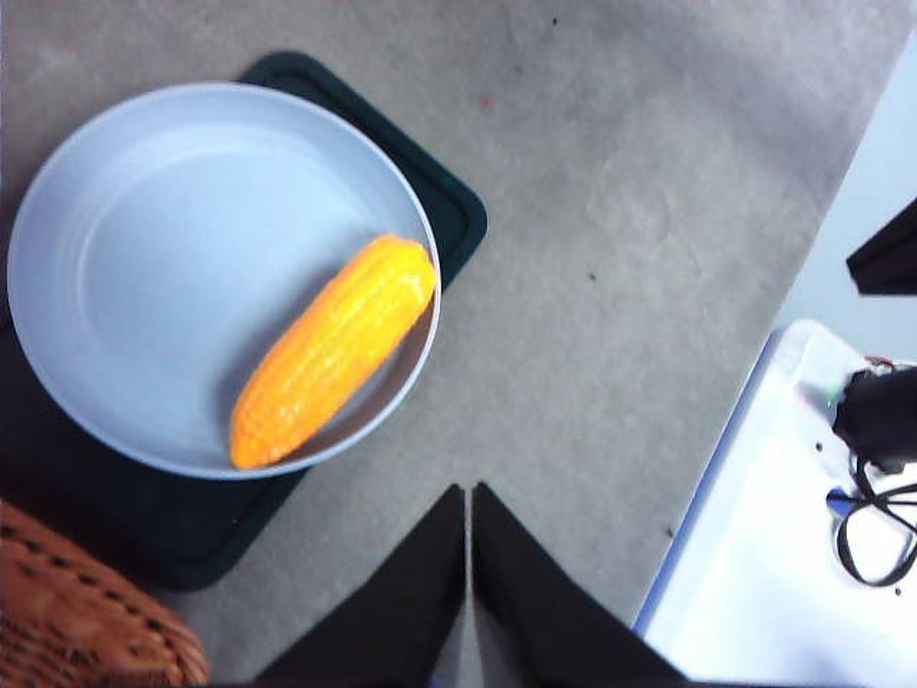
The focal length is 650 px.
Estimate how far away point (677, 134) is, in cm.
48.1
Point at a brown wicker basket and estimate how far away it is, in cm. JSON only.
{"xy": [78, 627], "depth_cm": 26.5}
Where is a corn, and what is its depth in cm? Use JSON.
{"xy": [364, 311], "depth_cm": 31.4}
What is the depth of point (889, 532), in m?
0.442
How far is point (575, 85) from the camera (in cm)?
46.4
